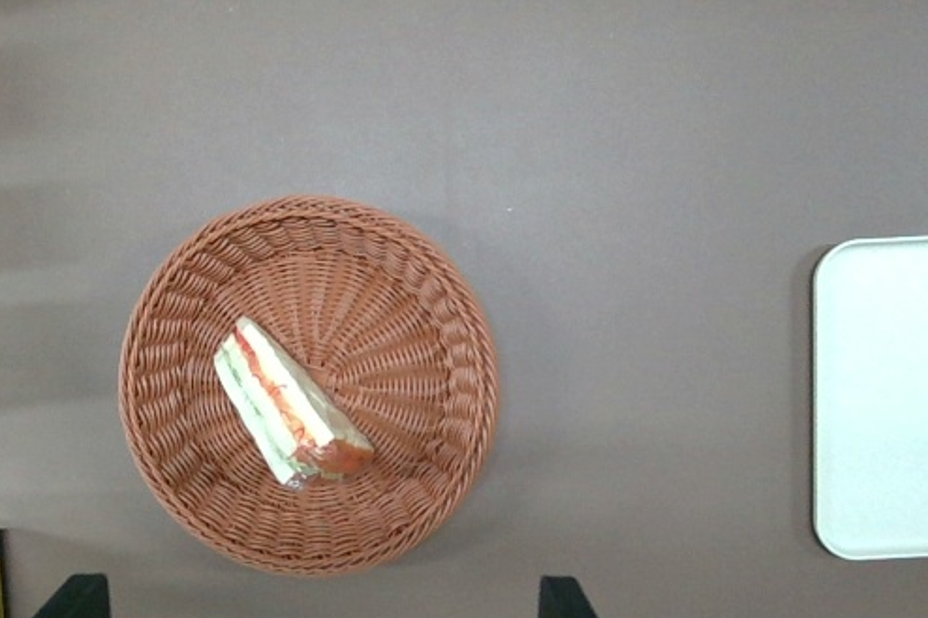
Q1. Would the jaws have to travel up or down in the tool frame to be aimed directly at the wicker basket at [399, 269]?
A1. up

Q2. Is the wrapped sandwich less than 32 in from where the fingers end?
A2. yes

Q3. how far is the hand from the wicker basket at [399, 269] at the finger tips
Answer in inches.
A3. 17.0

